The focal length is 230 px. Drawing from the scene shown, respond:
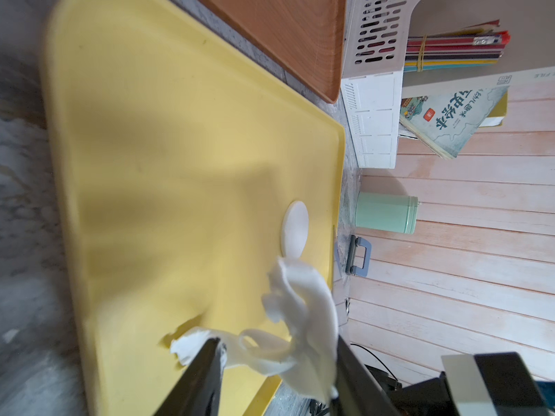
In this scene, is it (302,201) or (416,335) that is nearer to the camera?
(302,201)

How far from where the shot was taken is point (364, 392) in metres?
0.064

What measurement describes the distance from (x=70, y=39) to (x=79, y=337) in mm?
95

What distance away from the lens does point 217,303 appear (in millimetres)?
155

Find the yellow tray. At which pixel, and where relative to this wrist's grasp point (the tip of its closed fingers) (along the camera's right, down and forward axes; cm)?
(163,144), offset (-5.2, -8.0, 1.4)

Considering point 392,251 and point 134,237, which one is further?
point 392,251

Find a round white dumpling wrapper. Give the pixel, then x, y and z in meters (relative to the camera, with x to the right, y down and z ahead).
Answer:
(295, 234), at (0.019, 0.027, 0.256)

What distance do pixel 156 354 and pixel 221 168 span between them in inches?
3.93

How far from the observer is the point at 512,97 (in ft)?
2.061

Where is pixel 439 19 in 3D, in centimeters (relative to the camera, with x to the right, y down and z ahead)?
(23.6, -25.7, 34.9)

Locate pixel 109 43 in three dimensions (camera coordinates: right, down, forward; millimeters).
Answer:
(-61, -56, 84)

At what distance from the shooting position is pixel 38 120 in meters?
0.071

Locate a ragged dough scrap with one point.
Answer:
(299, 306)

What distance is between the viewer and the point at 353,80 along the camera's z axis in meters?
0.363

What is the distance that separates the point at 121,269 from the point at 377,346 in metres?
0.910

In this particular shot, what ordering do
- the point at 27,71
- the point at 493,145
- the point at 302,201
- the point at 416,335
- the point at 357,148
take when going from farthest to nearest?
the point at 416,335 > the point at 493,145 > the point at 357,148 > the point at 302,201 > the point at 27,71

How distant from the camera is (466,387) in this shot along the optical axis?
158 millimetres

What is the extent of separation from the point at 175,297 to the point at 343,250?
0.511 m

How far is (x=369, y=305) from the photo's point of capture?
0.801 m

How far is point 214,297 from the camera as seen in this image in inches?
5.97
